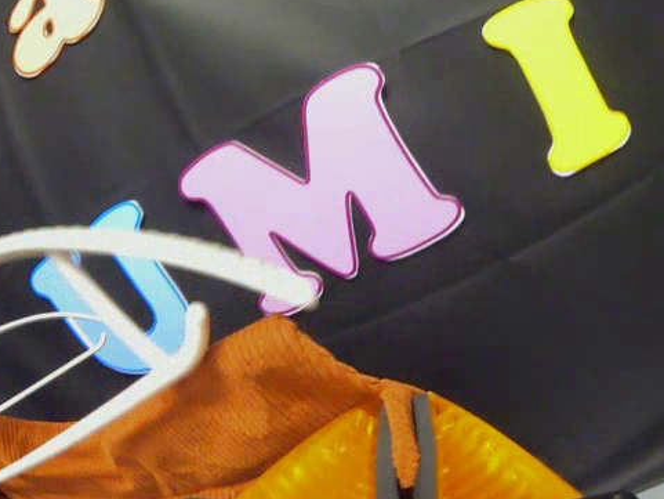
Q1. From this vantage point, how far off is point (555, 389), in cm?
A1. The depth is 62.8 centimeters.

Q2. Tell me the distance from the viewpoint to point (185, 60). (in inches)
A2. Roughly 23.0 inches from the viewpoint.

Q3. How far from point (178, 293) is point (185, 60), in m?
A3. Roughly 0.394 meters in a straight line.

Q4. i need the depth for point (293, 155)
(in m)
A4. It's about 0.590 meters away.

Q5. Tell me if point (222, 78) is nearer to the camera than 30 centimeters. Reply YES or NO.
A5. NO

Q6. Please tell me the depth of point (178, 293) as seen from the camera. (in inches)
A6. Point (178, 293) sits about 25.4 inches away.

